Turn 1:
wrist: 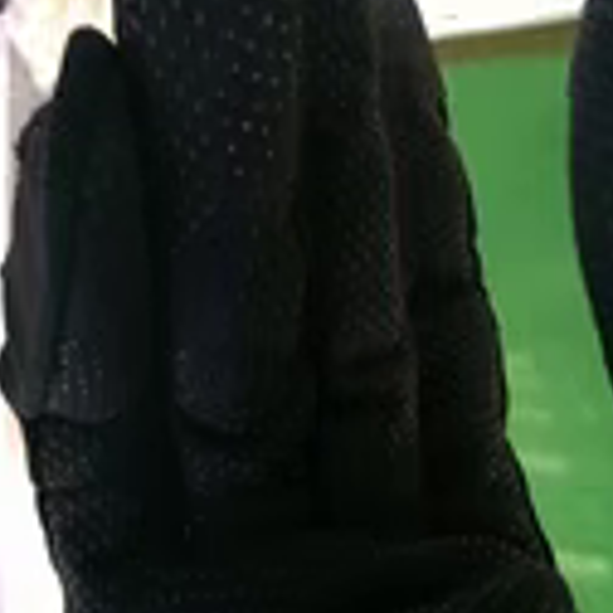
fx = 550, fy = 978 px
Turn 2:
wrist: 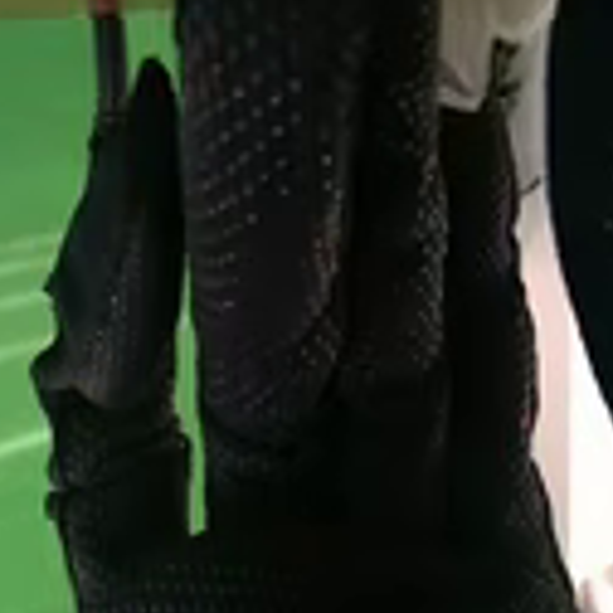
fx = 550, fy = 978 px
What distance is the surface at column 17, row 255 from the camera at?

Approximately 111.8 cm.

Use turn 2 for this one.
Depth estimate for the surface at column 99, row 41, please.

Roughly 37.8 cm from the viewpoint.

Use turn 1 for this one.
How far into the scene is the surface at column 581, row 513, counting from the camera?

Somewhere near 95.9 cm.

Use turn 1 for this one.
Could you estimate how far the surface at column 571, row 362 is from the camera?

It's about 95.9 cm away.

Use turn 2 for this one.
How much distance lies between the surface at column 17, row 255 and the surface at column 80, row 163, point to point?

It comes to 16.3 cm.

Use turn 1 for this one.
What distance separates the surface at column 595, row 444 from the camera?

Looks like 95.4 cm.

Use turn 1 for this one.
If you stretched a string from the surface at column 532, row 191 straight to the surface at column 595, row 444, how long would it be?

approx 26.8 cm

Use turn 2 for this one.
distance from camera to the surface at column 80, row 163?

It's 114.0 cm away.

